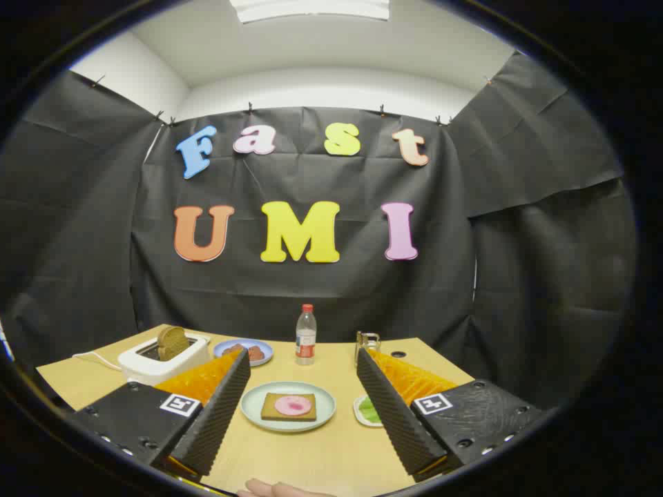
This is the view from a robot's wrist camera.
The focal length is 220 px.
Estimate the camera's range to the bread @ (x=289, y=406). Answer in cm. I'd say 31.9 cm.
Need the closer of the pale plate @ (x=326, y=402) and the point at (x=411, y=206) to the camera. The pale plate @ (x=326, y=402) is closer.
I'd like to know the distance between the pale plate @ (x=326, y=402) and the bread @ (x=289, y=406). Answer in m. About 0.093 m apart.
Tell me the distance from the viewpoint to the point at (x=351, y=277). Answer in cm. That's 97.3 cm.
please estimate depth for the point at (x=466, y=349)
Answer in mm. That's 882 mm.
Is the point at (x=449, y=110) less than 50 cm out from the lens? No
